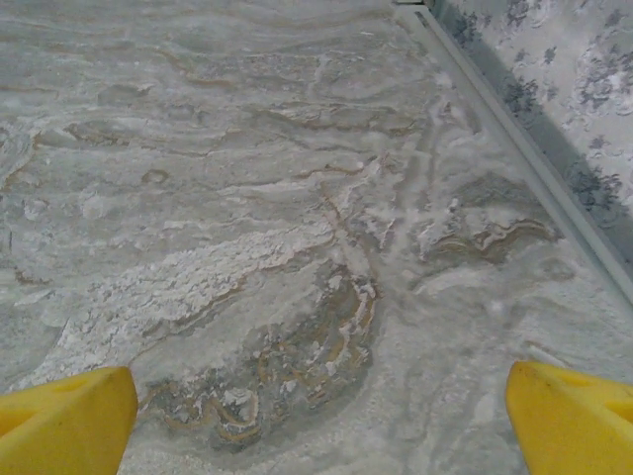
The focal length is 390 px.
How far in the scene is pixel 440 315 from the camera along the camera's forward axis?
0.20 m

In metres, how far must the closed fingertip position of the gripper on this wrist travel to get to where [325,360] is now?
0.09

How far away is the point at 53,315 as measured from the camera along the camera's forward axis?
0.17 m

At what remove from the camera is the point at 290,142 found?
252 millimetres

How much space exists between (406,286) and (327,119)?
131 mm

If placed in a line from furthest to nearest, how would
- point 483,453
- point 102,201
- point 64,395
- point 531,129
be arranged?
point 531,129 > point 102,201 > point 483,453 > point 64,395

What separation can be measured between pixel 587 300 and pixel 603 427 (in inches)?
7.14

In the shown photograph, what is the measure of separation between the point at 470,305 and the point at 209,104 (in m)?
0.21

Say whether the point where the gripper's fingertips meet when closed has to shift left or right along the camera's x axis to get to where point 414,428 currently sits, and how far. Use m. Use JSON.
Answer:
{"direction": "right", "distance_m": 0.041}

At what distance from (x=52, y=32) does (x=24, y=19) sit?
2.5cm

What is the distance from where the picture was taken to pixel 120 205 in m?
0.21

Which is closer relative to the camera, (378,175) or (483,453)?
(483,453)

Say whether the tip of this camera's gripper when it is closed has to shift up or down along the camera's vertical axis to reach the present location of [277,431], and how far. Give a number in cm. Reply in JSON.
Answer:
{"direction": "down", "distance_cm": 4.6}

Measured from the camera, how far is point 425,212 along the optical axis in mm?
235

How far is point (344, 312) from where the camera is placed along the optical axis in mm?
193

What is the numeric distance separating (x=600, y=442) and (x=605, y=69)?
12.63 inches

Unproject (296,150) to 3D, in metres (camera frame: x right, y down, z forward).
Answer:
(-0.014, -0.055, 0.248)

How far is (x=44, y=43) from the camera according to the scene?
0.27 meters

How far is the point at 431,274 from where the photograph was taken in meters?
0.21

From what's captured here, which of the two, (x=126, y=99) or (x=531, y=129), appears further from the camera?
(x=531, y=129)

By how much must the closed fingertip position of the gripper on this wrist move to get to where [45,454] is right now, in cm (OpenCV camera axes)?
(-4.8, 0.1, -2.8)

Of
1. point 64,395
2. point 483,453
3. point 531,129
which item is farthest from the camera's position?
point 531,129

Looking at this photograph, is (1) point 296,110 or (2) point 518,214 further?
(1) point 296,110

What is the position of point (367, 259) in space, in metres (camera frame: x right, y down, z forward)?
(0.027, 0.013, 0.212)

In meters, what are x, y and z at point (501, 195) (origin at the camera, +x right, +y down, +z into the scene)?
(0.119, -0.027, 0.250)

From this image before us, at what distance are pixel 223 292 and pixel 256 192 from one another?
0.07 meters

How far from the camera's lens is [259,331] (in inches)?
7.20
